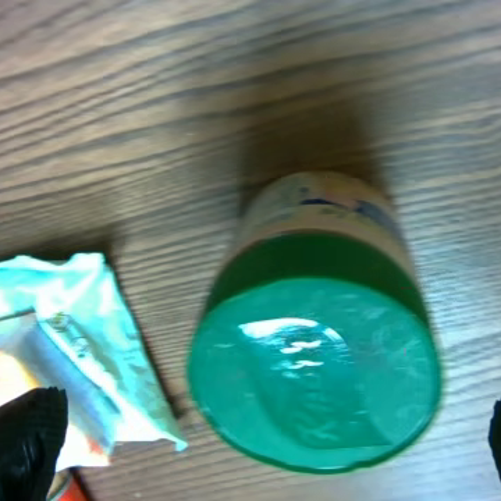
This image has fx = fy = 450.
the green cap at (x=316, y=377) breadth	2.4 in
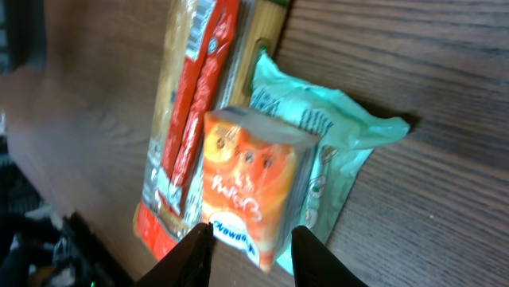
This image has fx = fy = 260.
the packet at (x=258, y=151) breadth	2.0 in
